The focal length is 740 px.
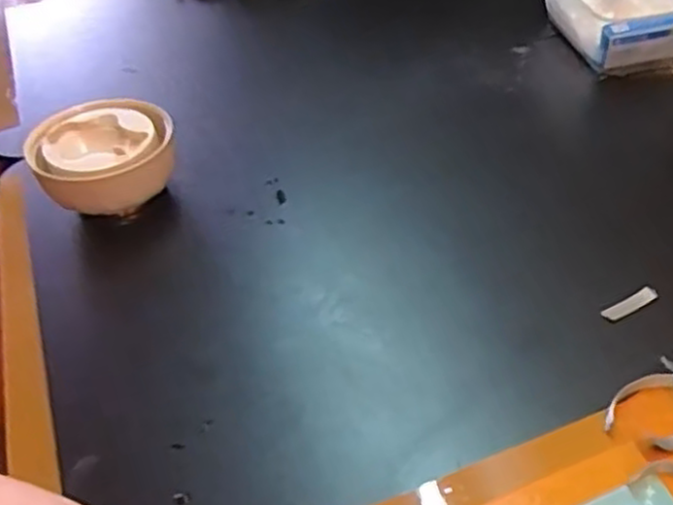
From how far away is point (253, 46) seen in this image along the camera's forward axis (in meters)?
0.741

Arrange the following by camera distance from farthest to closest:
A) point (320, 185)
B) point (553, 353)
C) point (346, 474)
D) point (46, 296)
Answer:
point (320, 185), point (46, 296), point (553, 353), point (346, 474)

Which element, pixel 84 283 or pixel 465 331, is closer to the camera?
pixel 465 331

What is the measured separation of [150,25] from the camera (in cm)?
77.9

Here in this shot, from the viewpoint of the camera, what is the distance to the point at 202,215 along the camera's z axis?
533 mm

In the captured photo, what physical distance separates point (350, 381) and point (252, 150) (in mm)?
249

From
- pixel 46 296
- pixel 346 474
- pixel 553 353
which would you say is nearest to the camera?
pixel 346 474

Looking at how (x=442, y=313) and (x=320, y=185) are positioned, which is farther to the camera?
(x=320, y=185)

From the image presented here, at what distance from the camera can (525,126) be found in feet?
1.901

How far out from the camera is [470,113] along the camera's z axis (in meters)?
0.598

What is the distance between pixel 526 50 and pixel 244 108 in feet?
0.867

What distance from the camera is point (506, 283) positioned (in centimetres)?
45.0

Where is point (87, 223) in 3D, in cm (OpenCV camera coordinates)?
(-16.5, -1.9, 52.8)

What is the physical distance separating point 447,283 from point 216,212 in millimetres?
179

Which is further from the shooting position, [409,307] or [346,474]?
[409,307]

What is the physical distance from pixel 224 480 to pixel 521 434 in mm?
151

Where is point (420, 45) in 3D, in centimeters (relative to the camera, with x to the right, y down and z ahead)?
(8.2, -20.1, 71.2)

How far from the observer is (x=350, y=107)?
2.091 ft

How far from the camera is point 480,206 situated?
0.504 m

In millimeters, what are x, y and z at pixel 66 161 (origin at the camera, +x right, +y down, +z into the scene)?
(-174, -59, 516)

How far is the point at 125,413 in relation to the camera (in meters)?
0.411

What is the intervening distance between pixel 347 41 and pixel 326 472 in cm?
48.3

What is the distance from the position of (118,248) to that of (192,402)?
0.151m
